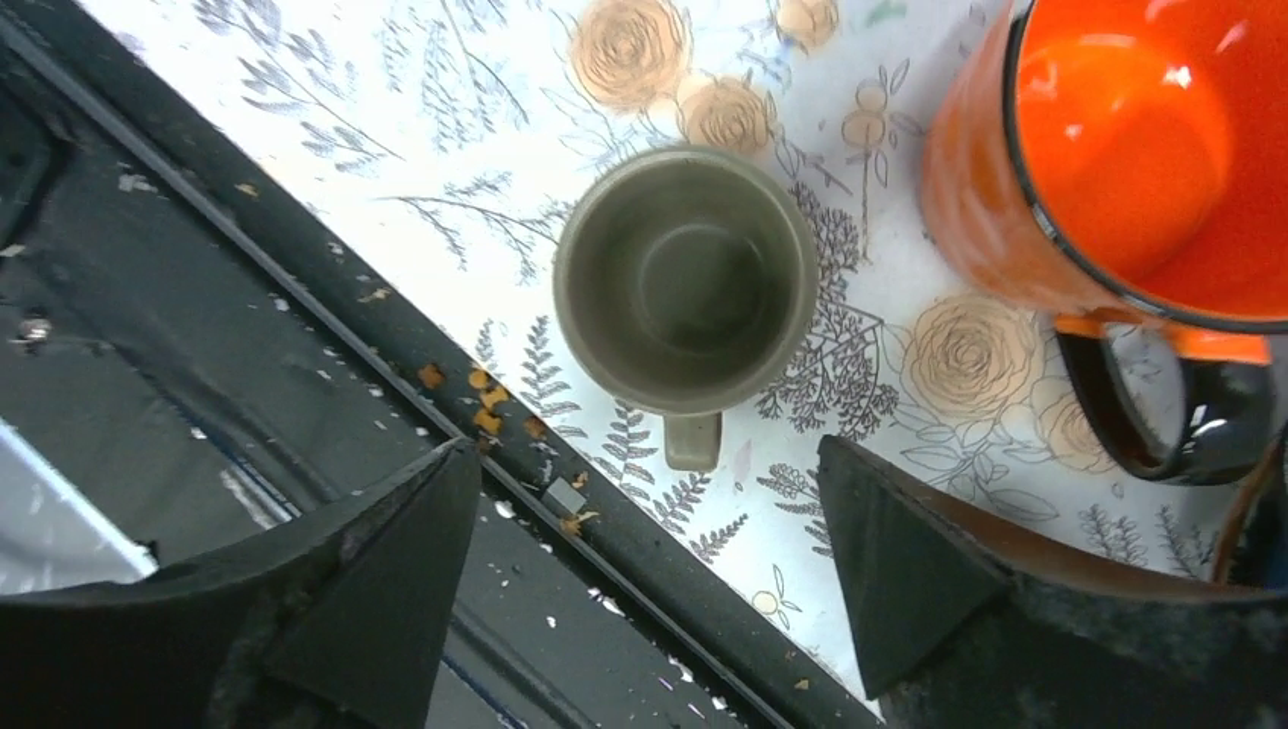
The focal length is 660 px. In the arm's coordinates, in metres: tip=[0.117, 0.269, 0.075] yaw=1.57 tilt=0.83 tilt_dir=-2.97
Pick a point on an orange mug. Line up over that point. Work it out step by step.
Orange mug: pixel (1106, 160)
Spot straight below the gripper: (690, 413)
Error right in the picture ≈ 0.122 m
Error up in the picture ≈ 0.076 m
Picture right, in the arm's axes = (cos(yaw), sin(yaw)) = (cos(1.57), sin(1.57)) = (0.001, 1.000)
Picture up, in the arm's axes = (-sin(yaw), cos(yaw)) = (-1.000, 0.001)
Move = error right × picture right + error up × picture up = 0.122 × (0.001, 1.000) + 0.076 × (-1.000, 0.001) = (-0.076, 0.122) m
Goal = tip + move = (0.117, 0.269) + (-0.076, 0.122) = (0.041, 0.391) m
Distance to move = √((-0.076)² + 0.122²) = 0.144 m
Already lined up (within 0.02 m)? 0.144 ≥ 0.02, so no
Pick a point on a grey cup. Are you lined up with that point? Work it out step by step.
Grey cup: pixel (685, 258)
Spot straight below the gripper: (690, 413)
Error right in the picture ≈ 0.000 m
Error up in the picture ≈ 0.050 m
Picture right, in the arm's axes = (cos(yaw), sin(yaw)) = (cos(1.57), sin(1.57)) = (0.001, 1.000)
Picture up, in the arm's axes = (-sin(yaw), cos(yaw)) = (-1.000, 0.001)
Move = error right × picture right + error up × picture up = 0.000 × (0.001, 1.000) + 0.050 × (-1.000, 0.001) = (-0.050, 0.000) m
Goal = tip + move = (0.117, 0.269) + (-0.050, 0.000) = (0.067, 0.269) m
Distance to move = √((-0.050)² + 0.000²) = 0.050 m
Lined up (within 0.02 m)? 0.050 ≥ 0.02, so no
